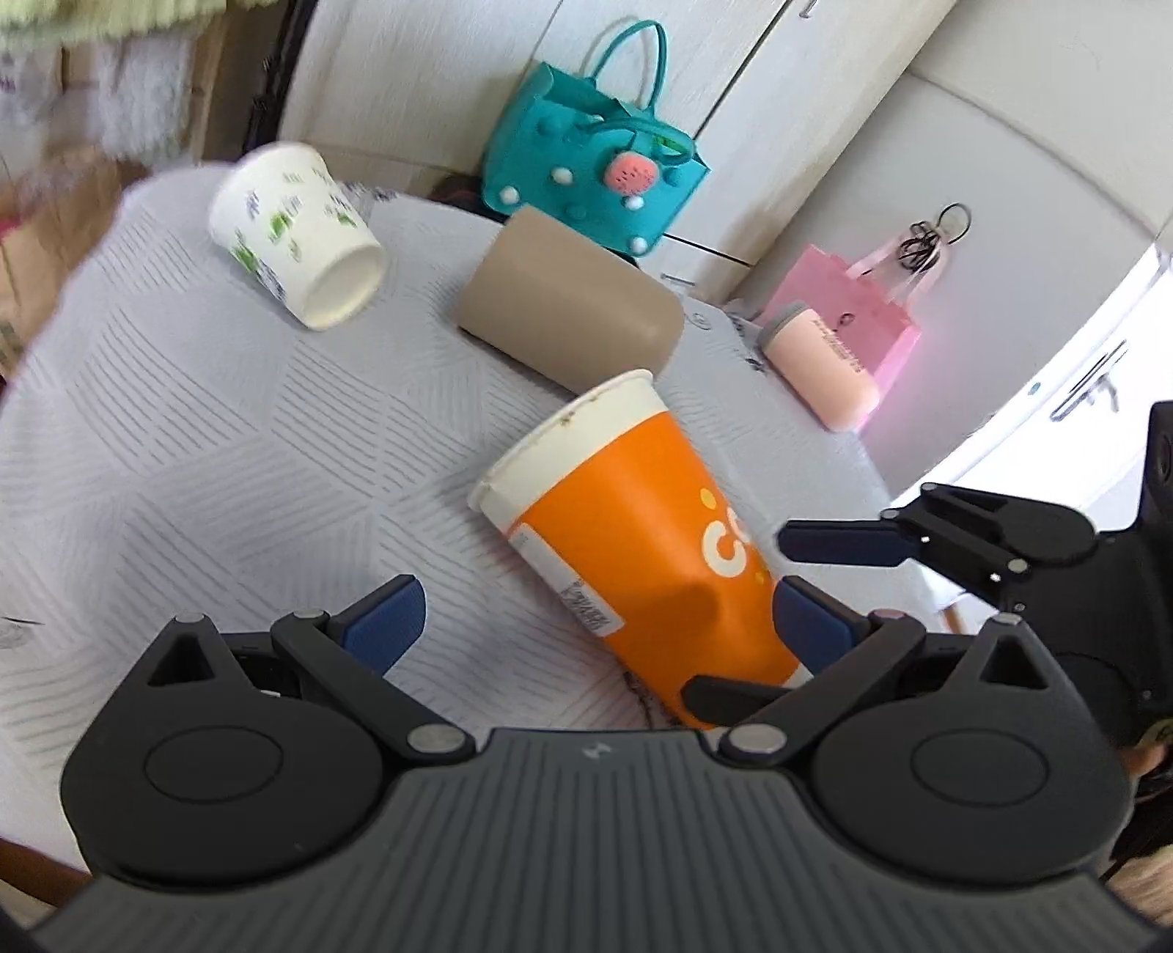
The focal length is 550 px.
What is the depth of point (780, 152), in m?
0.960
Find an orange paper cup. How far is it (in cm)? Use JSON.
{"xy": [608, 501], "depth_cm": 17.5}
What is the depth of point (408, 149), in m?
0.761
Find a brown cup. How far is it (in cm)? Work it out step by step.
Position in the image: (551, 299)
Endpoints: (484, 259), (663, 365)
Span in the image = √((663 − 484)² + (365 − 259)²) = 208 px
Real span ≈ 10.4 cm
Distance from the camera = focal length × real span / span in the image = 550 × 10.4 / 208 = 27.5 cm
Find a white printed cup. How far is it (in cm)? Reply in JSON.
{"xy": [283, 216], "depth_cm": 20.3}
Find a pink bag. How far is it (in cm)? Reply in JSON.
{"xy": [865, 312], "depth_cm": 88.3}
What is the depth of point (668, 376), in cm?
36.1
